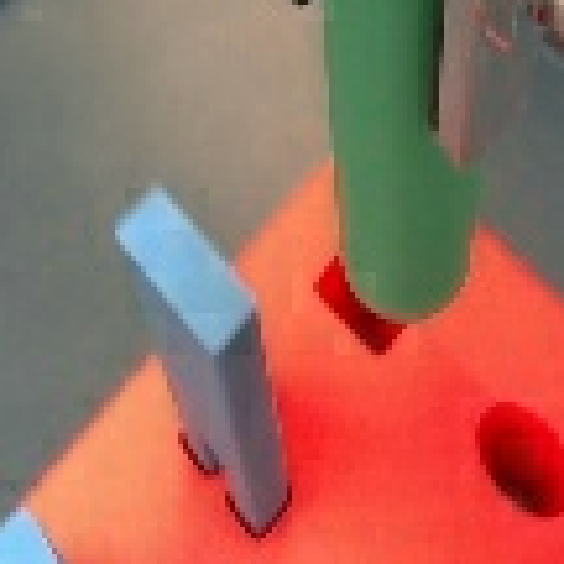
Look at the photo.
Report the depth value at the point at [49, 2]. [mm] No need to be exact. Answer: 464 mm
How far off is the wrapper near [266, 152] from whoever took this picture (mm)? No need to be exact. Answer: I can't find the wrapper in this picture.
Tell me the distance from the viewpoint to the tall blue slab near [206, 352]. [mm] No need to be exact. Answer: 203 mm
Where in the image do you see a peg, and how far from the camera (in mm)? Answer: [389, 101], 145 mm
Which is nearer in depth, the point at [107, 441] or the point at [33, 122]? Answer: the point at [107, 441]
